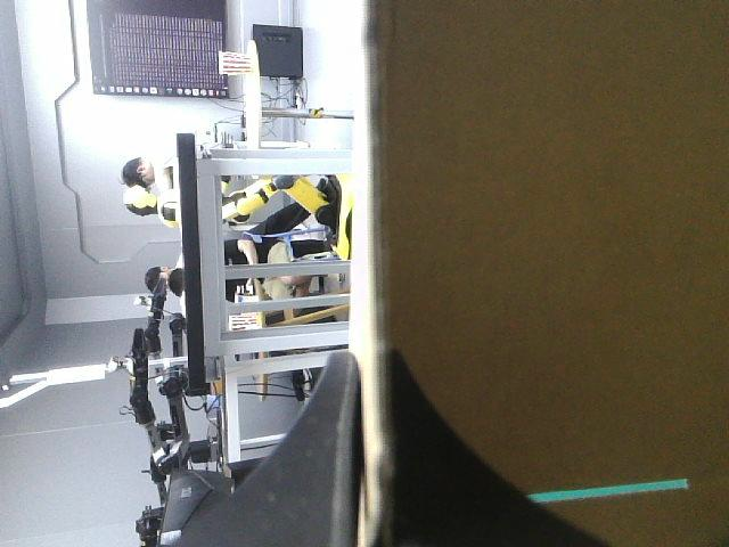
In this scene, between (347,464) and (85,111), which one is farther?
(85,111)

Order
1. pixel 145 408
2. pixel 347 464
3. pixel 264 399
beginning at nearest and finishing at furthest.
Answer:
pixel 347 464, pixel 145 408, pixel 264 399

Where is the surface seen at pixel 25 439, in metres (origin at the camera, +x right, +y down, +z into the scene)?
(-2.030, 1.180, 3.458)

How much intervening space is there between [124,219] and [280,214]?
174.7 centimetres

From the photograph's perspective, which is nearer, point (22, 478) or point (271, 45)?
point (22, 478)

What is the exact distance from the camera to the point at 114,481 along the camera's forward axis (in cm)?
321.8

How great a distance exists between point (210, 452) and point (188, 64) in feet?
10.74

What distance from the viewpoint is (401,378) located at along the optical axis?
10.1 cm

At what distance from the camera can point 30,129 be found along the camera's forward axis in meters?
4.30

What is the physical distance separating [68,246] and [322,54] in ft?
8.43

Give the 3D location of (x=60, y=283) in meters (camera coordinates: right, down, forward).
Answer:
(-2.466, 0.313, 4.691)

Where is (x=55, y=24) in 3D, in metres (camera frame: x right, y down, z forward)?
(-2.221, -1.612, 4.151)

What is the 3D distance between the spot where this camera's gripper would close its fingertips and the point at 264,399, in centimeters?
253.4

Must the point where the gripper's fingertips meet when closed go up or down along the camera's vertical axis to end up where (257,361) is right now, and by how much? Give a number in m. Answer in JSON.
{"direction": "down", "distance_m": 0.341}

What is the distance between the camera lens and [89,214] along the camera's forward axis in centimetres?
458.9

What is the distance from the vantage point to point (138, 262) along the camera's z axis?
4.83 meters

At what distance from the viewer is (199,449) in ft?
7.03

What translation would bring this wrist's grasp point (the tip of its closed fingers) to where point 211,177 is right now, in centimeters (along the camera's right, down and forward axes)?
(-39.2, -21.0, 136.0)

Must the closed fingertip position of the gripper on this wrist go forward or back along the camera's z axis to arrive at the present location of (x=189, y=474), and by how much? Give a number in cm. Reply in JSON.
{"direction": "forward", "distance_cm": 144.6}

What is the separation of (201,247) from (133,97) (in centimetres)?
341.6

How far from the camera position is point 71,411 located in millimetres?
3738

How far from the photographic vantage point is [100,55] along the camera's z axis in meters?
4.26

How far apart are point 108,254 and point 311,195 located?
2.38m

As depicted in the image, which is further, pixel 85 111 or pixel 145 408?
pixel 85 111

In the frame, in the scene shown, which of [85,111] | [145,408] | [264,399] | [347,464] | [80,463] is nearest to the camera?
[347,464]

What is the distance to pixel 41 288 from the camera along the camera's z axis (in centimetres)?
465.6

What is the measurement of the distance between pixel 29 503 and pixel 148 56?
3120 mm
